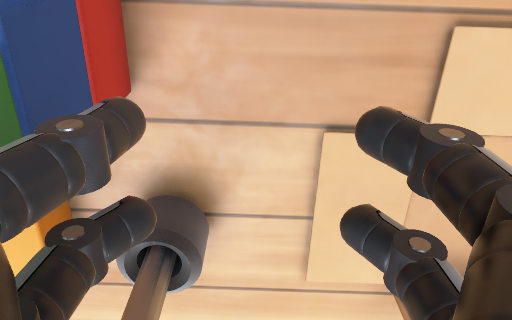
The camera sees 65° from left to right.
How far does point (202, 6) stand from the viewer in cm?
30.9

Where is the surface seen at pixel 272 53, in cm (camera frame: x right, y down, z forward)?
(1.3, -8.6, 32.5)

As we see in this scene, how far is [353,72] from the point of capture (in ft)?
1.088

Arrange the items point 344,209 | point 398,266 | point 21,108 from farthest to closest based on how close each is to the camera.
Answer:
point 344,209
point 21,108
point 398,266

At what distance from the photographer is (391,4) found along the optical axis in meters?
0.306

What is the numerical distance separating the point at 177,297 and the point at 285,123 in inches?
9.62

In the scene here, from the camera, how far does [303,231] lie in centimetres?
41.0

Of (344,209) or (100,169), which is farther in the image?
(344,209)

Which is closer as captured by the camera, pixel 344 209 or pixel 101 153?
pixel 101 153

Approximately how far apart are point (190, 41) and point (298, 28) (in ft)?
0.285

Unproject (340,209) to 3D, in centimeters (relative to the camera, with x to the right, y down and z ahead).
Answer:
(8.1, 4.8, 38.6)

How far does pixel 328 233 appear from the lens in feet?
1.312

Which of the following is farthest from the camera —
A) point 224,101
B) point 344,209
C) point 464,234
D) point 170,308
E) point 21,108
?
point 170,308

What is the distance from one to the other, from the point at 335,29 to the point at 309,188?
148 mm

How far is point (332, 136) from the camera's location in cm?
35.0

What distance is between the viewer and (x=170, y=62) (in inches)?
12.99

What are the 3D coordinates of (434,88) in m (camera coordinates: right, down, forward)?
(0.150, -0.060, 0.337)

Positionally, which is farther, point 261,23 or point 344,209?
point 344,209

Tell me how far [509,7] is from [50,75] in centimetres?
32.4

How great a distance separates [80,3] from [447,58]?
0.268m

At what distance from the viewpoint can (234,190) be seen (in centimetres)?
38.8

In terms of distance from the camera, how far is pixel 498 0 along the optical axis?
0.304 metres

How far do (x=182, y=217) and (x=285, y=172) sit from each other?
103mm
